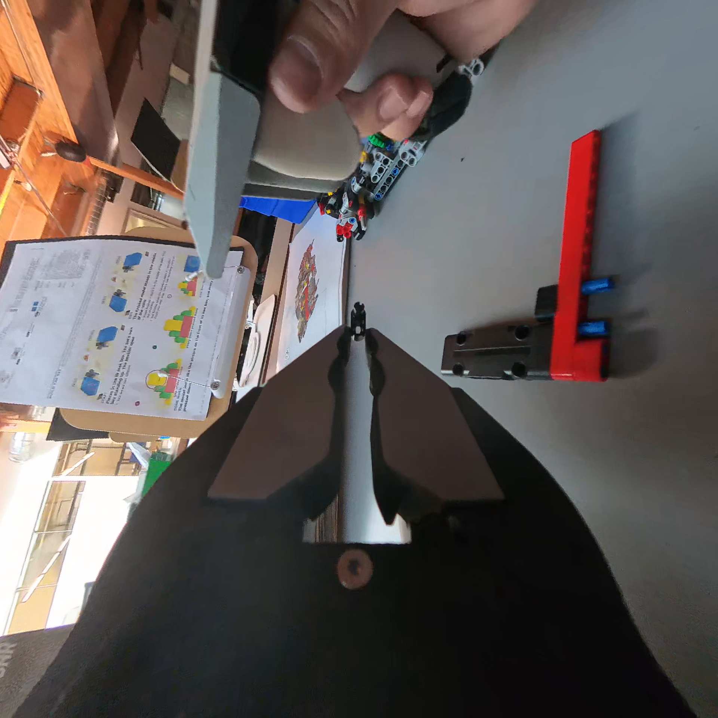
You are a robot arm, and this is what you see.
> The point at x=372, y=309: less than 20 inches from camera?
yes
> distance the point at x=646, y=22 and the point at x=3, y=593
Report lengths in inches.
307.0 inches
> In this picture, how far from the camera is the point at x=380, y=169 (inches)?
10.3 inches
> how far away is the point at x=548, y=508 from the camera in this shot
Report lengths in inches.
2.5 inches
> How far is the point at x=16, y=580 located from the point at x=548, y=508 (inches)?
302.6 inches
